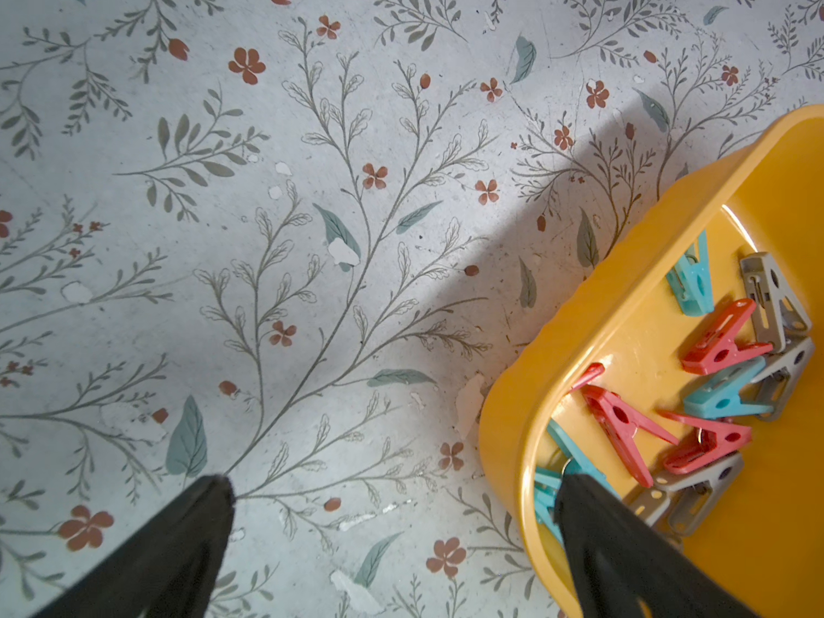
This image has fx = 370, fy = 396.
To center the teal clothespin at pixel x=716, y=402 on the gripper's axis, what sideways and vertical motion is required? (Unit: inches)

right: 6.7 inches; down: 2.3 inches

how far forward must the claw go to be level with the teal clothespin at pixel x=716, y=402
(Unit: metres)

0.093 metres

